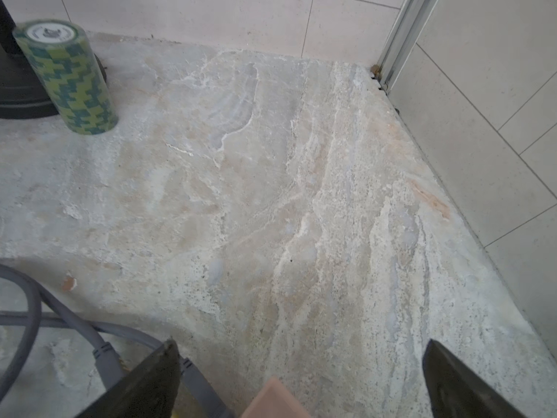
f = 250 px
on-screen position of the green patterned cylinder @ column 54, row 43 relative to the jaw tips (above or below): above
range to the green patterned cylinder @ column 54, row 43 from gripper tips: 0.246 m
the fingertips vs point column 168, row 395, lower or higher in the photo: higher
